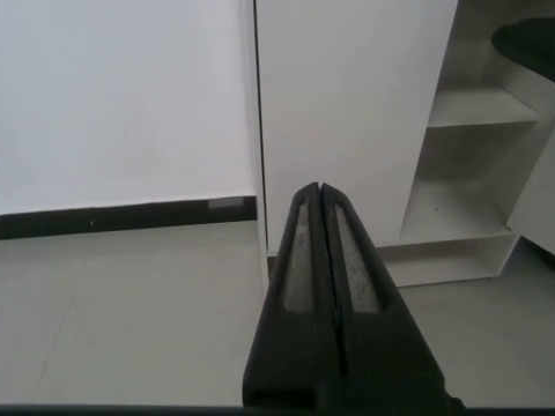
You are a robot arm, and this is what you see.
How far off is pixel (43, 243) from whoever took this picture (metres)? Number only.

0.835

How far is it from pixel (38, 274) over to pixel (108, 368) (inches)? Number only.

11.1

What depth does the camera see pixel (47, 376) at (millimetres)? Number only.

626

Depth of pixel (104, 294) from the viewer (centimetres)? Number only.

74.1

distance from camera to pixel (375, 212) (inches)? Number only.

24.0

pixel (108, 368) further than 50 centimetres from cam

Yes

